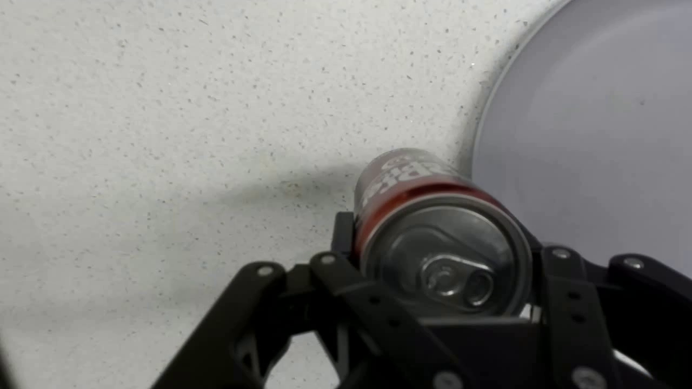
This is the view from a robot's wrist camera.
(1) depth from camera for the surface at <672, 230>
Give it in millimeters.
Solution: approximately 292 mm
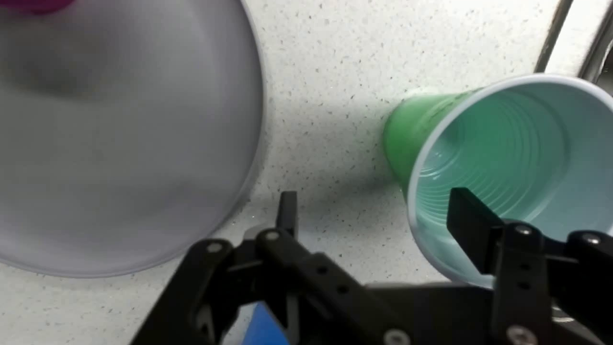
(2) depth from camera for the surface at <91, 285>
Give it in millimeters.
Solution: approximately 276 mm
